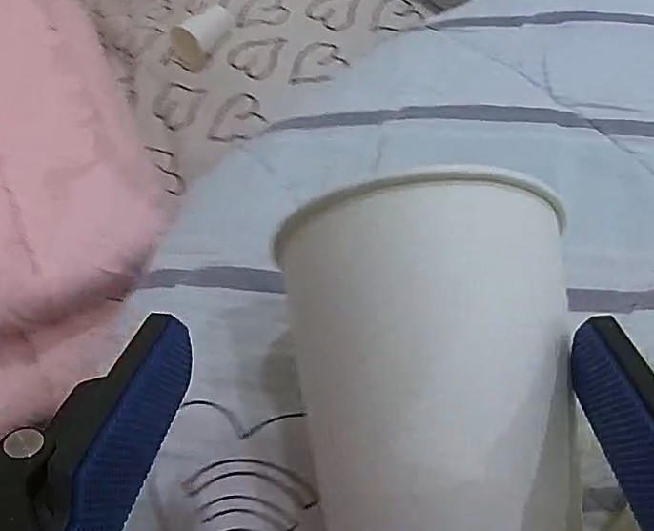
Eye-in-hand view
Depth comparison between pixel (225, 107) and pixel (378, 129): which is farther?
A: pixel (225, 107)
B: pixel (378, 129)

A

Distance of pixel (524, 26) from the lens?
A: 0.225 metres
B: 0.109 metres
C: 0.462 metres
D: 0.951 metres

A

What's the additional depth of pixel (35, 196) compared with pixel (500, 112)?
A: 1.312 metres
B: 0.639 metres
C: 0.311 metres

C

Is pixel (193, 447) at a shallower depth than pixel (364, 37)?
A: Yes
B: No

A

How far does pixel (35, 196) sit from pixel (225, 107)?
A: 0.972 metres
B: 1.569 metres
C: 0.373 metres
D: 0.602 metres

C

